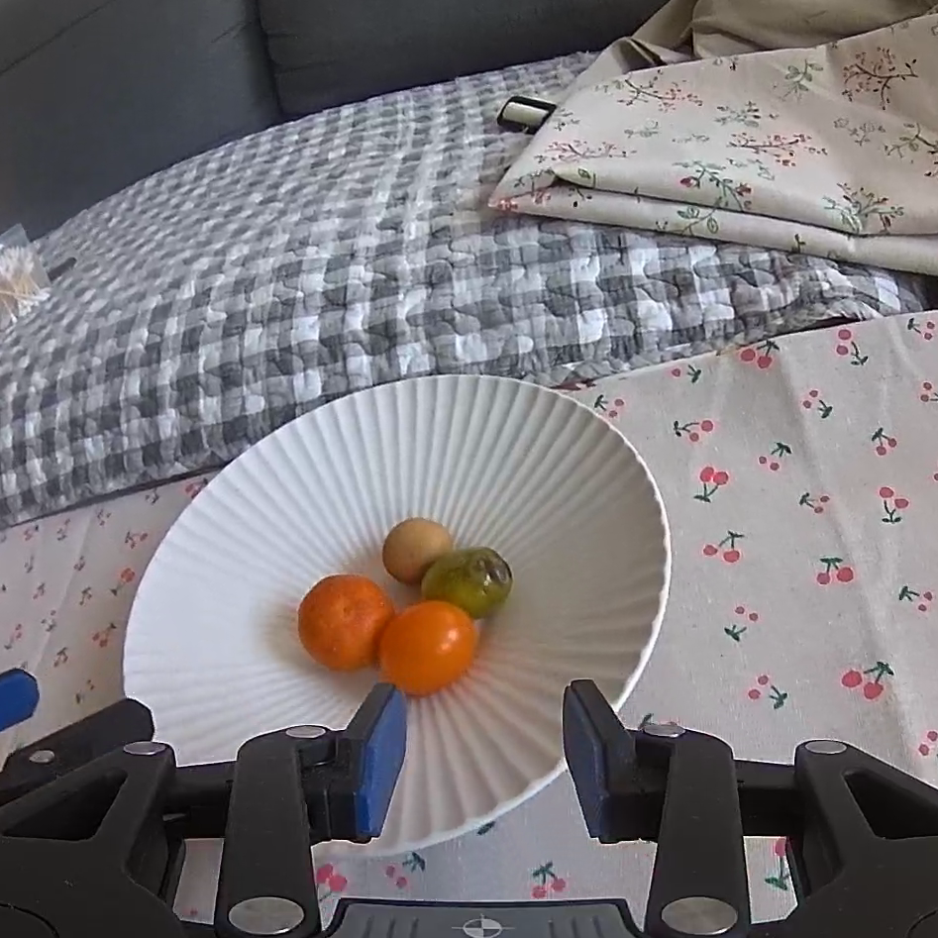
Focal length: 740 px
<question>Is the green fruit at (469, 577) wider than a width of 6.3 cm?
1: Yes
2: No</question>
<answer>2</answer>
<question>Tell me whether the yellow-orange tomato at (425, 649) needs to go down or up in the image to reach the white ribbed bowl at (502, 461).
1: up
2: down</question>
<answer>1</answer>
